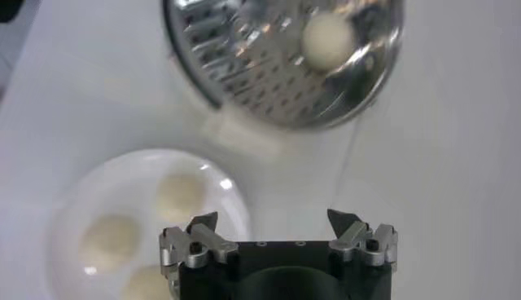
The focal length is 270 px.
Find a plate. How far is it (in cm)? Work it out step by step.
Position in the image: (98, 187)
Edges: (51, 224), (247, 224)
Size in the image = 247 - 51 = 196 px
True size ≈ 30.2 cm
Depth = focal length * true size / size in the image = 270 * 30.2 / 196 = 41.6 cm
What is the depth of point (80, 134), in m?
0.402
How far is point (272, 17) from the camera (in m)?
0.350
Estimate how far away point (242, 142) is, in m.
0.503
